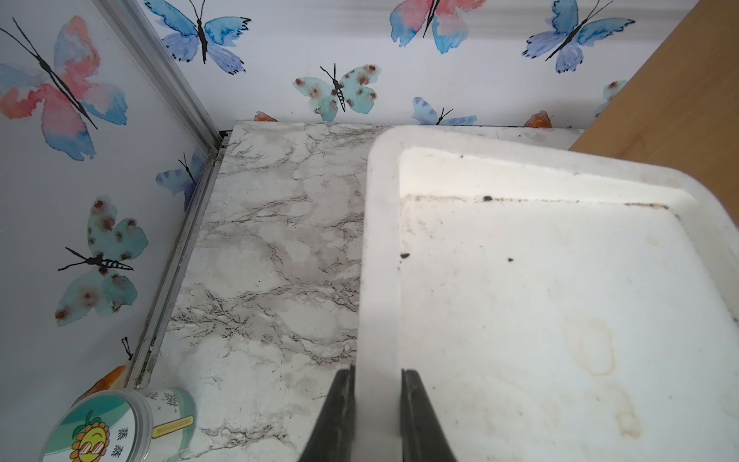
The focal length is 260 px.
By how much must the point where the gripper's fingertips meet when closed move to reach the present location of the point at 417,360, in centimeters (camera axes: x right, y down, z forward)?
(1.9, -0.2, 1.1)

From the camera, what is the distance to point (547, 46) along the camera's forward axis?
403 mm

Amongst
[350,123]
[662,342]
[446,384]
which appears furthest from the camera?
[350,123]

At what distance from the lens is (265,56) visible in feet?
1.324

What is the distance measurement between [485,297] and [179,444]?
1.154 ft

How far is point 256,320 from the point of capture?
34.8 centimetres

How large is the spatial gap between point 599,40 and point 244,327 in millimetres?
655

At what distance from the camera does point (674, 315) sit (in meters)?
0.129

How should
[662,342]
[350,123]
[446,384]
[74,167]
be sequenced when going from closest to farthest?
1. [446,384]
2. [662,342]
3. [74,167]
4. [350,123]

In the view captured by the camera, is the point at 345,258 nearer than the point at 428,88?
Yes

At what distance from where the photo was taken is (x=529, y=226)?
0.457 ft

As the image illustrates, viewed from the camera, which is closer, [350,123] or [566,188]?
[566,188]

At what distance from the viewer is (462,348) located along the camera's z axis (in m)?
0.113

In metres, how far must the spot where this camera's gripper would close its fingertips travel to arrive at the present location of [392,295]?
0.031

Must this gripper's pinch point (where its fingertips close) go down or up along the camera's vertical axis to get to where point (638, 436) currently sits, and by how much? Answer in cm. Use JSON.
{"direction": "down", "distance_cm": 2.9}

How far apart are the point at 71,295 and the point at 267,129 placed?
35.4 cm

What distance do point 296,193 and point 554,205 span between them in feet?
1.224

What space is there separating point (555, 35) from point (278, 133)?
1.568 ft

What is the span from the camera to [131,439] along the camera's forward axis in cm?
22.8

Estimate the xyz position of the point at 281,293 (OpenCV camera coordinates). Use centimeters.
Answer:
(-12.6, 7.9, 36.3)

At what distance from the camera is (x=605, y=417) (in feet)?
0.360

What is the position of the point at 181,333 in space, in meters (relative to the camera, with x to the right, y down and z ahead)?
(-0.251, 0.124, 0.340)

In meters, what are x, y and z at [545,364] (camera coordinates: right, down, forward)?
(0.078, 0.054, 0.115)

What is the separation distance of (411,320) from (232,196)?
41.4 centimetres

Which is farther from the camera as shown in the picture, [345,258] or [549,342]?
[345,258]

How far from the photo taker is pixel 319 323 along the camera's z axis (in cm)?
34.8

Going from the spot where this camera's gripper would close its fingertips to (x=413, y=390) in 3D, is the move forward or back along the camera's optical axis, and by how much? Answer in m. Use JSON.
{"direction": "back", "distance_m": 0.021}
